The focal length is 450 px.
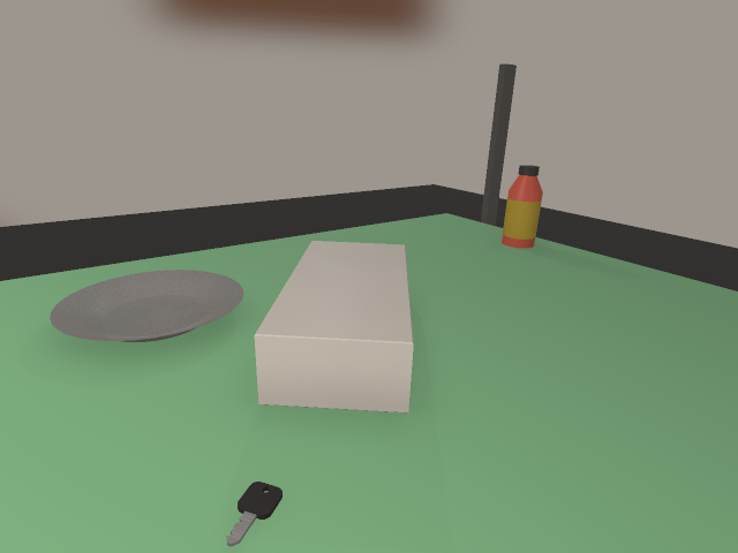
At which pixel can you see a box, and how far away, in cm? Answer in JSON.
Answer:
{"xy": [339, 331], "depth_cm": 31.8}

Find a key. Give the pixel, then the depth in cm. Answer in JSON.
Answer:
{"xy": [254, 508], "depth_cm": 24.2}

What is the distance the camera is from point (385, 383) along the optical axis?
12.51 inches

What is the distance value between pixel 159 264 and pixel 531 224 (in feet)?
1.804

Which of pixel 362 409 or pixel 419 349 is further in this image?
pixel 419 349

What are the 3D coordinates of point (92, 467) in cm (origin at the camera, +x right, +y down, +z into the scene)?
(-16.4, 11.3, 26.9)

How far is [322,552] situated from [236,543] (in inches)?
1.68

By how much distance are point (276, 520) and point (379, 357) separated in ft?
0.383

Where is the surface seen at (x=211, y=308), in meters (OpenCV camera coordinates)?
(-0.162, 0.033, 0.467)

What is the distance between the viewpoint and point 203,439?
0.966ft

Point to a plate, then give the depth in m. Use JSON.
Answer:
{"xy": [147, 305], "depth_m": 0.472}

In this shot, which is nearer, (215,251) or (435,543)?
(435,543)

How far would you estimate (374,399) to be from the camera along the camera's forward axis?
323 millimetres

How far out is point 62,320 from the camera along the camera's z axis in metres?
0.406

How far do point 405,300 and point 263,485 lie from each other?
177 millimetres

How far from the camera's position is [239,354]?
0.395 metres

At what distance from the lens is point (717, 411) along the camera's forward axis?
34.0 centimetres

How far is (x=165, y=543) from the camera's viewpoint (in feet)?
0.737

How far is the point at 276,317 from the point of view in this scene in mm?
335

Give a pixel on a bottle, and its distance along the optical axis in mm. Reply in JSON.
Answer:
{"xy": [522, 209], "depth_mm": 708}

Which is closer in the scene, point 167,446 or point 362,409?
point 167,446
